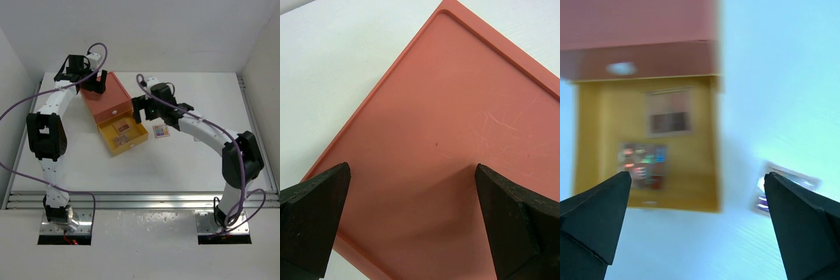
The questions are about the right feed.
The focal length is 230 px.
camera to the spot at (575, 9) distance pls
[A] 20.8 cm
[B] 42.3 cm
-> A
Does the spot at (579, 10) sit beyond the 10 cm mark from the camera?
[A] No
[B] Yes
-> B
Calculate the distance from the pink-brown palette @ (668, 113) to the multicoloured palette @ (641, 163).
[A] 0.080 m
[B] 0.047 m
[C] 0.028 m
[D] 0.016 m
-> A
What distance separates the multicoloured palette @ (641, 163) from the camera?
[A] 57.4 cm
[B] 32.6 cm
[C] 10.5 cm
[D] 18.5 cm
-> B
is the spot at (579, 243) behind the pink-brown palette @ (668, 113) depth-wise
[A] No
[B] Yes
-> A
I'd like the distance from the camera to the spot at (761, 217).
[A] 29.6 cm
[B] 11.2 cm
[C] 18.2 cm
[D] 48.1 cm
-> A
